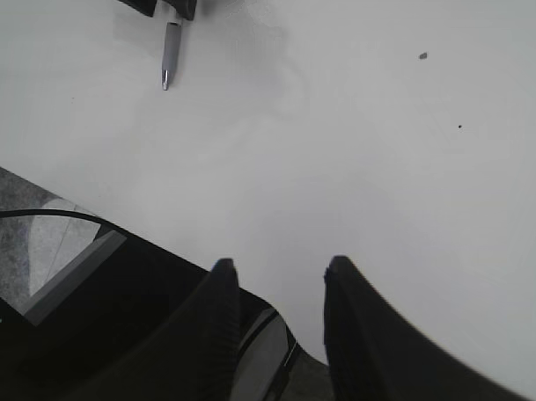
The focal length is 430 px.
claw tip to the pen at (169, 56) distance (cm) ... 29.3
